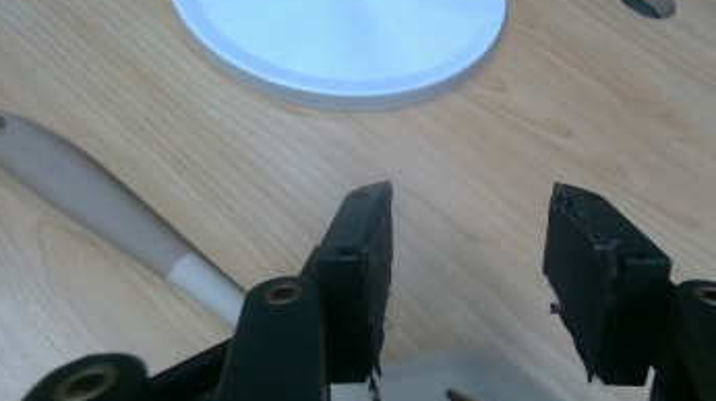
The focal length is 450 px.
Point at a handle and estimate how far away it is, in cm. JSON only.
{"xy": [90, 201], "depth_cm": 19.7}
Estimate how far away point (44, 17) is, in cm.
24.4
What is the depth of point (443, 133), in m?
0.252
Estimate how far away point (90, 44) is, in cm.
24.0
